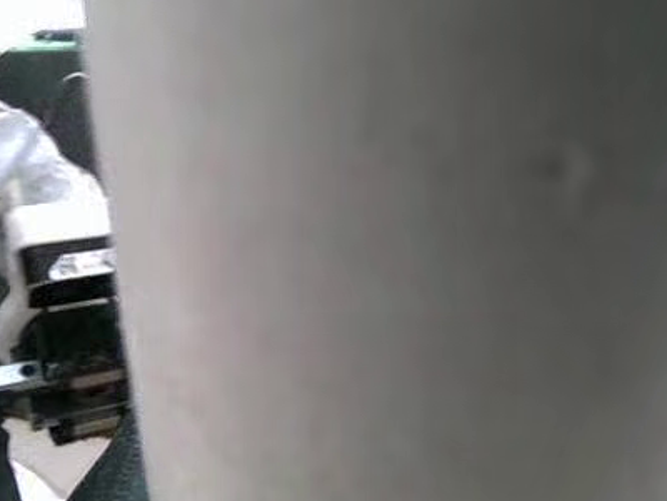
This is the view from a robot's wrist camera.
true distance the surface at (431, 361) to the surface at (666, 106) - 2.2 centimeters
depth to the surface at (45, 214) - 22.0 centimeters
estimated depth of the surface at (666, 106) - 4.0 centimeters
